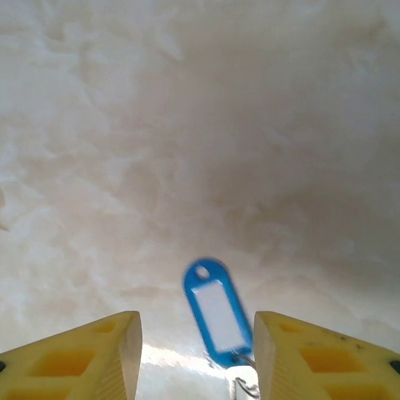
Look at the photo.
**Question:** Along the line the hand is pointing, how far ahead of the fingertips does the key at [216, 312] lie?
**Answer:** 4.3 cm

